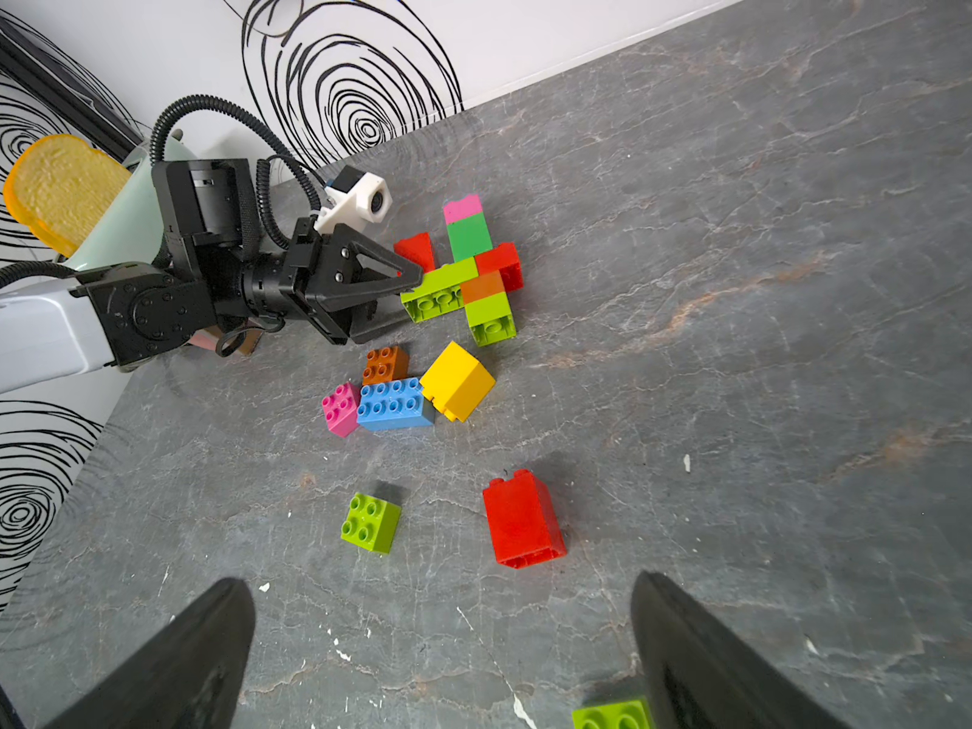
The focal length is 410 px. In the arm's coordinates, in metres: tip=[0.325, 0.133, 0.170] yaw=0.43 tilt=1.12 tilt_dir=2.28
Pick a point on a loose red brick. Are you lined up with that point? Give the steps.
Loose red brick: at (523, 518)
Spot straight below the gripper: (593, 628)
Gap right in the image ≈ -0.021 m
Gap up in the image ≈ 0.047 m
Image right, in the arm's axes = (cos(yaw), sin(yaw)) = (cos(0.43), sin(0.43)) = (0.909, 0.417)
Image up, in the arm's axes = (-sin(yaw), cos(yaw)) = (-0.417, 0.909)
Move = gap right · image right + gap up · image up = -0.021 · (0.909, 0.417) + 0.047 · (-0.417, 0.909) = (-0.039, 0.034) m
Target = tip + move = (0.325, 0.133) + (-0.039, 0.034) = (0.286, 0.167) m
Distance to move = √((-0.039)² + 0.034²) = 0.052 m
Lined up (within 0.02 m)? 0.052 ≥ 0.02, so no
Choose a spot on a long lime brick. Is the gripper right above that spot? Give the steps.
Long lime brick: at (435, 293)
Spot straight below the gripper: (593, 628)
Gap right in the image ≈ -0.075 m
Gap up in the image ≈ 0.216 m
Image right, in the arm's axes = (cos(yaw), sin(yaw)) = (cos(0.43), sin(0.43)) = (0.909, 0.417)
Image up, in the arm's axes = (-sin(yaw), cos(yaw)) = (-0.417, 0.909)
Move = gap right · image right + gap up · image up = -0.075 · (0.909, 0.417) + 0.216 · (-0.417, 0.909) = (-0.158, 0.165) m
Target = tip + move = (0.325, 0.133) + (-0.158, 0.165) = (0.167, 0.298) m
Distance to move = √((-0.158)² + 0.165²) = 0.228 m
Lined up (within 0.02 m)? 0.228 ≥ 0.02, so no
